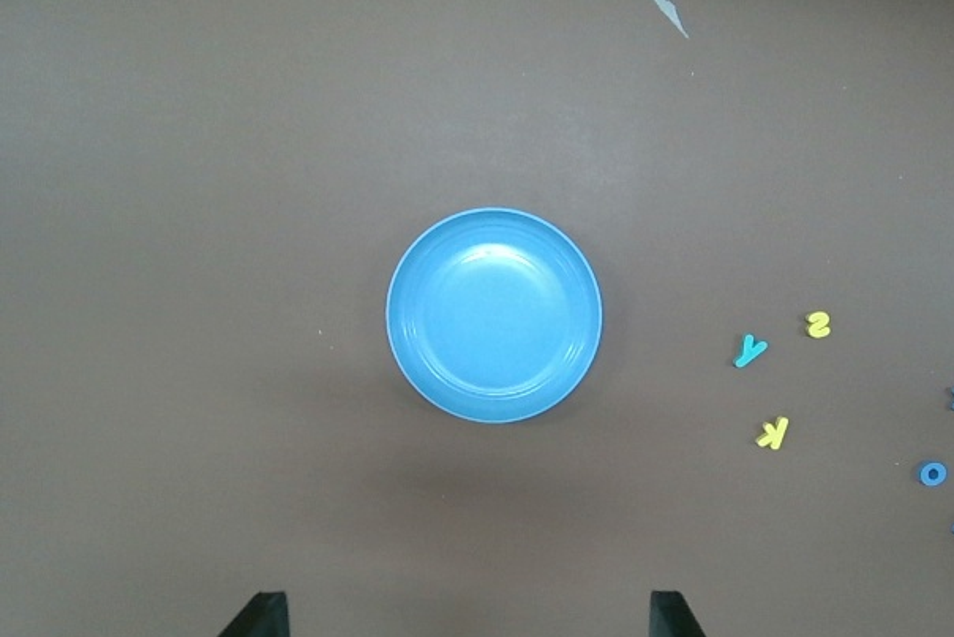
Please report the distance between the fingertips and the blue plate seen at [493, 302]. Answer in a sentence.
Distance from the claw tips to the blue plate seen at [493, 302] is estimated at 16.9 in.
